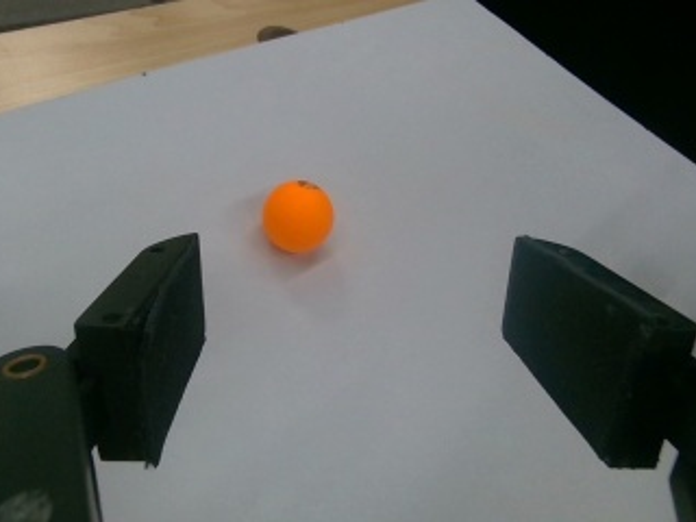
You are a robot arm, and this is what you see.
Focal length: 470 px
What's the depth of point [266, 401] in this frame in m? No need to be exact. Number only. 0.22
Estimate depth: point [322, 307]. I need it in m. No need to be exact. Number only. 0.26
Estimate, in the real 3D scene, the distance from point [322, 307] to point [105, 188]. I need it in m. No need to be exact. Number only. 0.14
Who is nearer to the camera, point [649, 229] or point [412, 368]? point [412, 368]
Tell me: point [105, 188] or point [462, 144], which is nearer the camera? point [105, 188]
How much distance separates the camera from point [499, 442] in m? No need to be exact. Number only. 0.25
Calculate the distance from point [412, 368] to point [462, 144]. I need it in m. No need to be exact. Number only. 0.20
